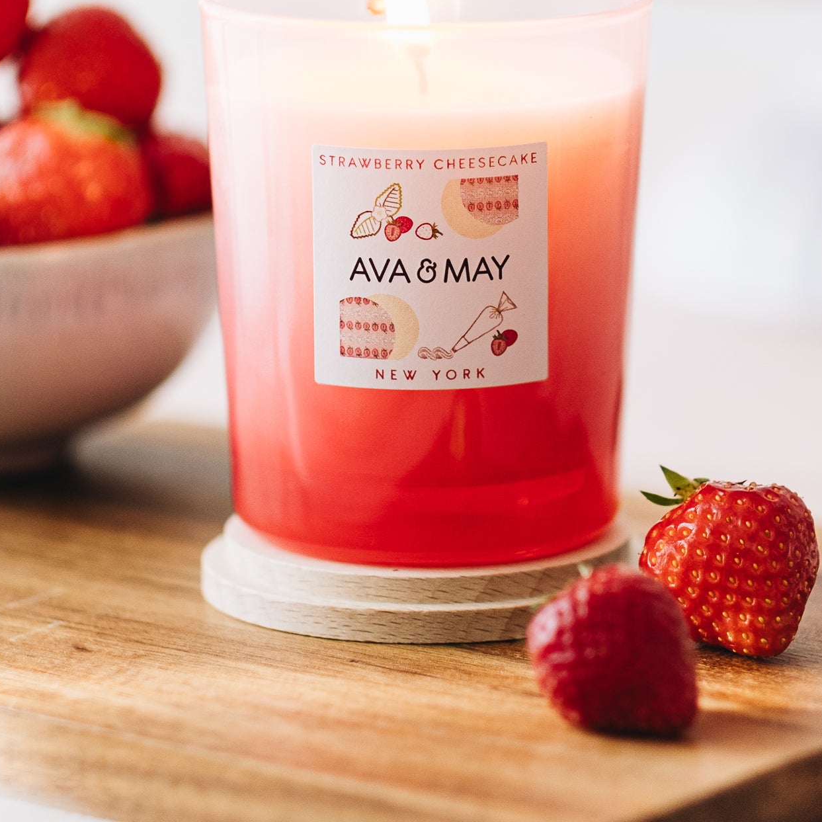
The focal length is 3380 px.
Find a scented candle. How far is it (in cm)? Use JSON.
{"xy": [422, 259], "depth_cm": 63.6}
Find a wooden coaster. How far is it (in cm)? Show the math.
Location: (389, 590)
Edges: (202, 590), (627, 559)
Apparent size = sqrt((627 - 202)**2 + (590 - 559)**2) = 426 px
True size ~ 8.2 cm
Distance from the camera = focal length * true size / apparent size = 3380 * 8.2 / 426 = 65.1 cm
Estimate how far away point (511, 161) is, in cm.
63.6
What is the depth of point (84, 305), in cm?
72.9
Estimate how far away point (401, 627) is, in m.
0.649
